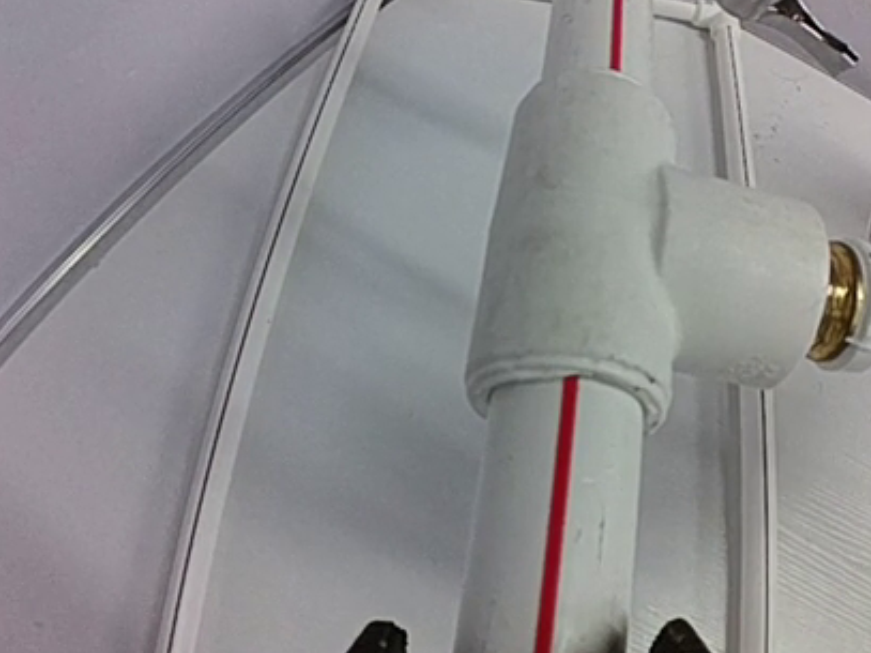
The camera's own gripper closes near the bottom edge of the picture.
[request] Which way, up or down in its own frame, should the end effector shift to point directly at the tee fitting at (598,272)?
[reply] Up.
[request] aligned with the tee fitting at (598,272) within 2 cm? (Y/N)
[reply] N.
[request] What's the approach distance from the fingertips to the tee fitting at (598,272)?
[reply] Approximately 4.1 cm.
